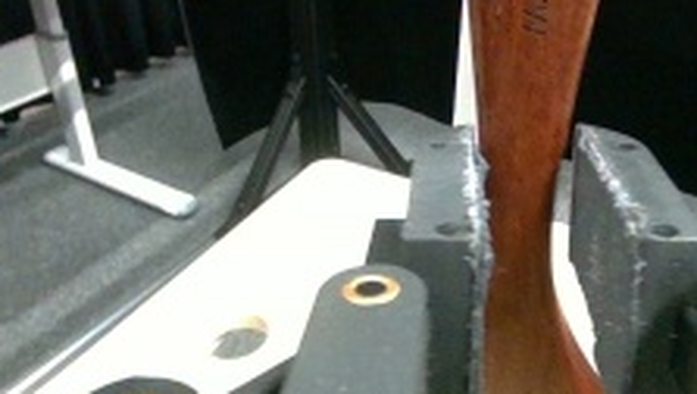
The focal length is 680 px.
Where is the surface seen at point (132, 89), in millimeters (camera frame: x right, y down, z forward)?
(-740, -384, 2503)

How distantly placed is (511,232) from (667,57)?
1139 millimetres

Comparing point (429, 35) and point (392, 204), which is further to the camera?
point (429, 35)

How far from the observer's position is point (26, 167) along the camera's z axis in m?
2.10

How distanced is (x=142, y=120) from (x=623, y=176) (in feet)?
7.65

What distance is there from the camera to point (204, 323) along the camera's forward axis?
0.57 meters

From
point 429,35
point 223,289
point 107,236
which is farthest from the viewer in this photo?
point 107,236

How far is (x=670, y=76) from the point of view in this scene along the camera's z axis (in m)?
1.09

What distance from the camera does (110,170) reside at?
1972 millimetres

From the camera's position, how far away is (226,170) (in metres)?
2.03

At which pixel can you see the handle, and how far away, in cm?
(539, 1), 8.0 cm

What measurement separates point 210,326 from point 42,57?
1540 mm

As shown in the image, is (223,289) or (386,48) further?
(386,48)

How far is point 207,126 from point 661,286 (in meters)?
2.25

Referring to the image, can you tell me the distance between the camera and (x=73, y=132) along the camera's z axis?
1.95 meters

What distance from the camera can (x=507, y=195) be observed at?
9.3 centimetres

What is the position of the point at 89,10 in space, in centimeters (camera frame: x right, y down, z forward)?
(-85.0, -62.6, 237.6)

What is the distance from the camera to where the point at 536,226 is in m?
0.09
